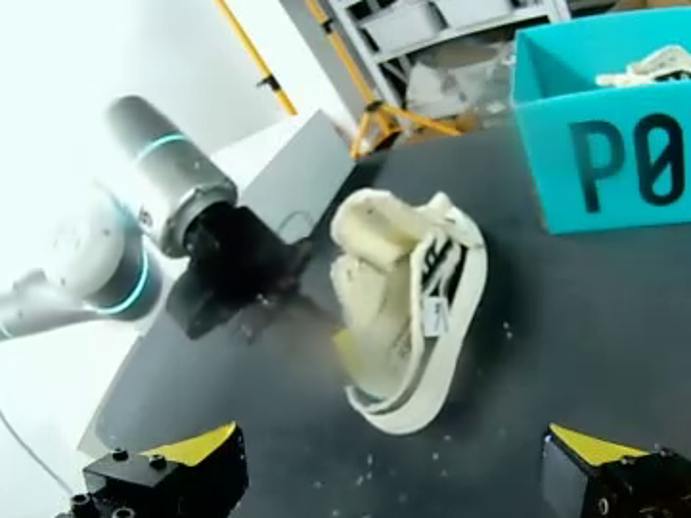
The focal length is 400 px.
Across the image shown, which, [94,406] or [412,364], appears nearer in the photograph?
[412,364]

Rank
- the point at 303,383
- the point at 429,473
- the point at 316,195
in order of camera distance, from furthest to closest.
the point at 316,195 > the point at 303,383 > the point at 429,473

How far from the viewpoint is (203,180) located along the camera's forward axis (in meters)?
0.346

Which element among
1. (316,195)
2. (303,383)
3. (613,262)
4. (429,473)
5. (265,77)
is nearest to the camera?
(429,473)

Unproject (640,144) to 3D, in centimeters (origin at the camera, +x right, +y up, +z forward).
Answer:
(25.2, 10.8, 27.5)

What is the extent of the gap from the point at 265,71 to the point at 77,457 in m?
1.740

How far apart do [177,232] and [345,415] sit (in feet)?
0.765

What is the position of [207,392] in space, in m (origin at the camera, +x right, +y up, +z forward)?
(-0.196, -0.181, 0.521)

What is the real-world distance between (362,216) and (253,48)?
1496 mm

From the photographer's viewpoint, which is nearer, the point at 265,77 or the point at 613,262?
the point at 613,262

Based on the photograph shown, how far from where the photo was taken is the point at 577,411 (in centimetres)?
25.1

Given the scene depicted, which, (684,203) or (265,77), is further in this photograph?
(265,77)

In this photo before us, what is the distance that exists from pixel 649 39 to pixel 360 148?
209.2cm

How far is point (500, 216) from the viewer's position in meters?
0.459

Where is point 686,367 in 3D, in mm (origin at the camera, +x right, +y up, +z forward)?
(255, -78, 217)

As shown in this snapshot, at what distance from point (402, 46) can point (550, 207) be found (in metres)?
2.215

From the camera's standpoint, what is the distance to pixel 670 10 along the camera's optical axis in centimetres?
34.2

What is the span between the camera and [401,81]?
8.724 feet

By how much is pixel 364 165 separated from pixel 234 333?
40.1 centimetres

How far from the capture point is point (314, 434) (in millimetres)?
373

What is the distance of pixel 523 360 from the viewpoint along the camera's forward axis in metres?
0.311

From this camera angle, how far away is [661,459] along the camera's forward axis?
64mm

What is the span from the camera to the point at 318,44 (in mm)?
2231
